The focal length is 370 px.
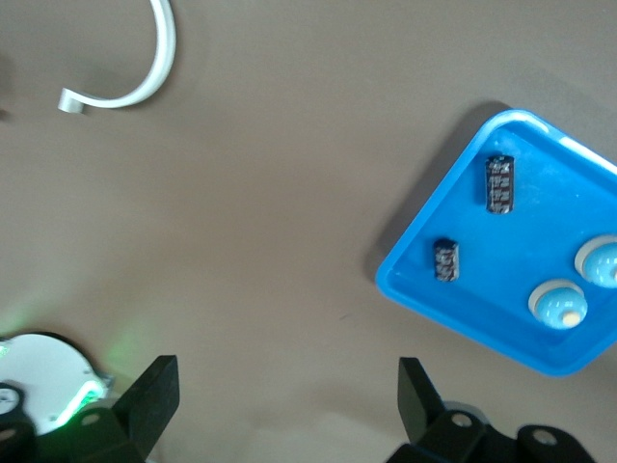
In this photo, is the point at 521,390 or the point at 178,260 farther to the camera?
the point at 521,390

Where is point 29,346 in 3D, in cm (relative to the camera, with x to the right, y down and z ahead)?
(-43.8, 17.2, 57.5)

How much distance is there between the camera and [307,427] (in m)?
0.65

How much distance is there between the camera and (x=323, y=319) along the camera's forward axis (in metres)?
0.55

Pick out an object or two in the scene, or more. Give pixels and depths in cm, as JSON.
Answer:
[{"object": "bell", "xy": [559, 305], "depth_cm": 46.6}, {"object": "tray", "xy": [434, 313], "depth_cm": 49.2}]

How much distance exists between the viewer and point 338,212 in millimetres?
469

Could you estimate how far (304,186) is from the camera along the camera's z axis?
45.6cm

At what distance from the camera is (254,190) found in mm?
462

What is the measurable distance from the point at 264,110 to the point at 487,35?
0.24m

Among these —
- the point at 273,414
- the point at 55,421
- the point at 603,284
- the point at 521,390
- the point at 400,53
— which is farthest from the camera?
the point at 273,414

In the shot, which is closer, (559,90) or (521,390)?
(559,90)

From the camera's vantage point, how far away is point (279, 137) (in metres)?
0.43

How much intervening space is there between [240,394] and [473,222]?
0.46 m

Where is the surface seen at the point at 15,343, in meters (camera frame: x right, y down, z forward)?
(-0.462, 0.169, 0.579)

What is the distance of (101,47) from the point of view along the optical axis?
15.74 inches

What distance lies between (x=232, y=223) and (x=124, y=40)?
0.23 meters

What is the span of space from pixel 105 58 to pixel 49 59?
64 millimetres

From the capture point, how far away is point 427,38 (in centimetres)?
37.7
